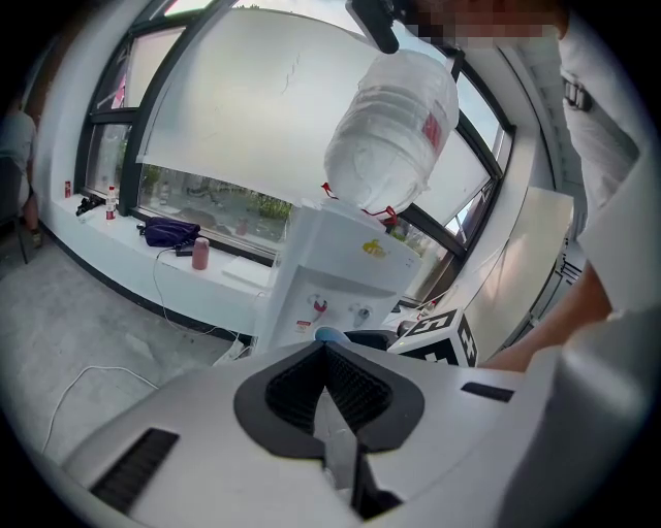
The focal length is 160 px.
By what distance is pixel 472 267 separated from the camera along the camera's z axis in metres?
1.070

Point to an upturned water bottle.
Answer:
(392,128)

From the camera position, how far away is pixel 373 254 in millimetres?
275

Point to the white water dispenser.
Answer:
(340, 277)

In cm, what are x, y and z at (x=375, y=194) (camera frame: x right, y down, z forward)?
(9.2, -14.0, 28.8)

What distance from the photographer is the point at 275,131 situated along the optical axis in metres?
0.649

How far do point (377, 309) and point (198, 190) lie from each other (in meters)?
1.133

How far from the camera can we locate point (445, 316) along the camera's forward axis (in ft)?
0.479

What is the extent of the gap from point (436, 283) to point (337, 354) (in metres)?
1.626

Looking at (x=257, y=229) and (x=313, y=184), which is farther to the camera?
(x=257, y=229)

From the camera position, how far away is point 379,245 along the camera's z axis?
27.0 cm

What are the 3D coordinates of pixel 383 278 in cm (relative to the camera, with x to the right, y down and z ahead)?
(11.1, 3.0, 30.8)

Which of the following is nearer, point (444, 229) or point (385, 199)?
point (385, 199)

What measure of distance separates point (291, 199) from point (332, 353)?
87.2cm

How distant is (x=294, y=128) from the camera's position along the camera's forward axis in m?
0.657

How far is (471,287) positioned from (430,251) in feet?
1.566

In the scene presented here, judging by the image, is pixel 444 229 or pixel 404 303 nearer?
pixel 444 229

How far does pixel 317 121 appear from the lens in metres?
0.656

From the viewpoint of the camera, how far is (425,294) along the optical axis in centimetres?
140.7
